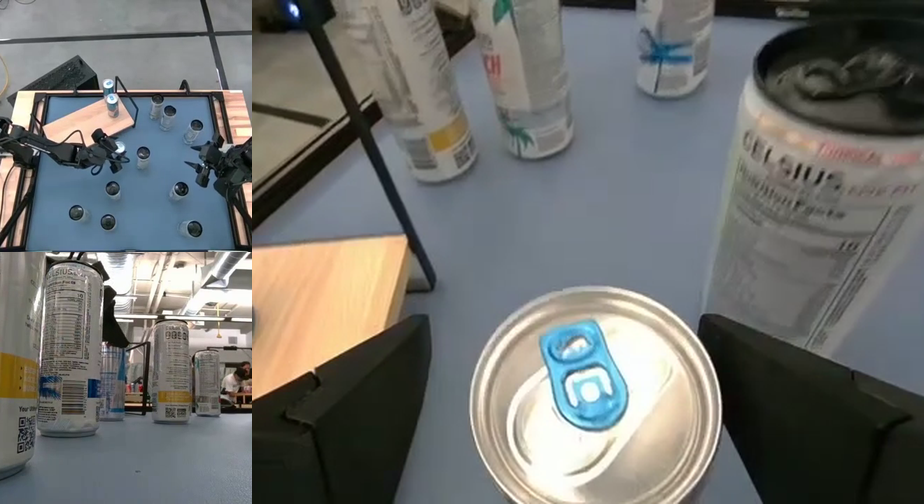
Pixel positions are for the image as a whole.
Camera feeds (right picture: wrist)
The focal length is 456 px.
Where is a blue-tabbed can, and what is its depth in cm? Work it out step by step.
Position in the image: (591, 408)
Opposite edges: (469, 395), (720, 395)
Span in the image = 720 - 469 = 251 px
Actual span ≈ 5.1 cm
Depth = focal length × actual span / span in the image = 456 × 5.1 / 251 = 9.3 cm
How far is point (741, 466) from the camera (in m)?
0.19
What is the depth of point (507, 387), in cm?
9.9
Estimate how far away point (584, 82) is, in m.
0.43
